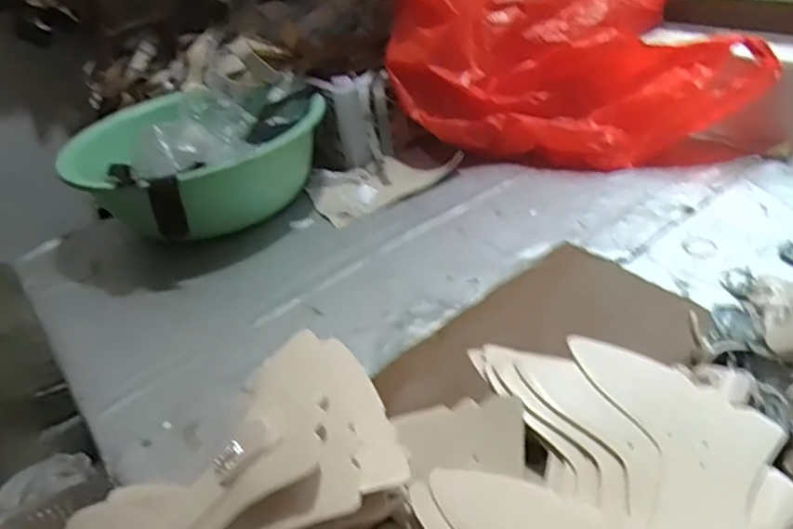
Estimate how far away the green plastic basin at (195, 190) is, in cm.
81.2
